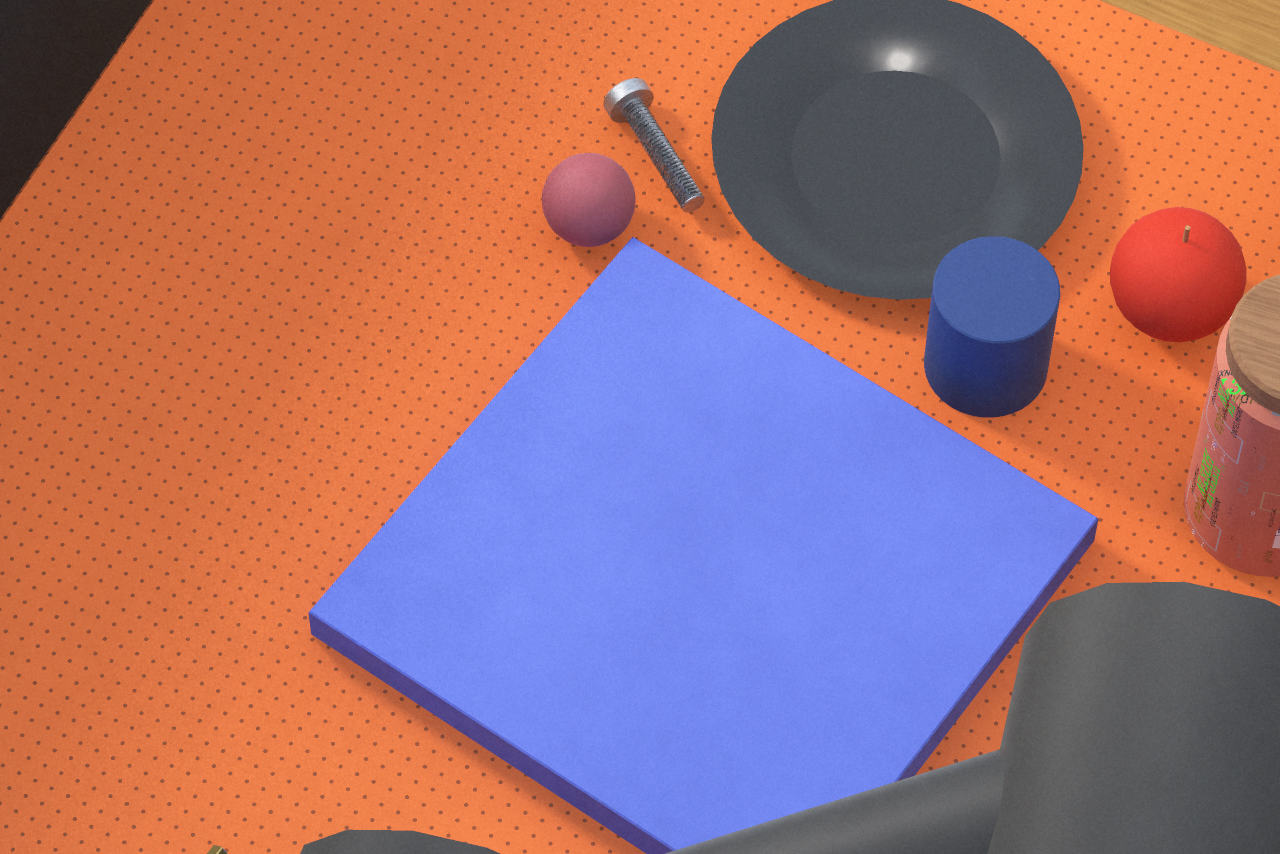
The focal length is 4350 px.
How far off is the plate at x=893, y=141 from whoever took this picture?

2.02 m

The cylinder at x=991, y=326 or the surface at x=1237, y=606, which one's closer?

the surface at x=1237, y=606

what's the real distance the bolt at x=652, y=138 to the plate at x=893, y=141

0.11 m

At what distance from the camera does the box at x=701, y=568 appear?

1.89 m

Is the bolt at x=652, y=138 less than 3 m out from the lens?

yep

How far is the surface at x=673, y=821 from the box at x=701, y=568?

0.12 m

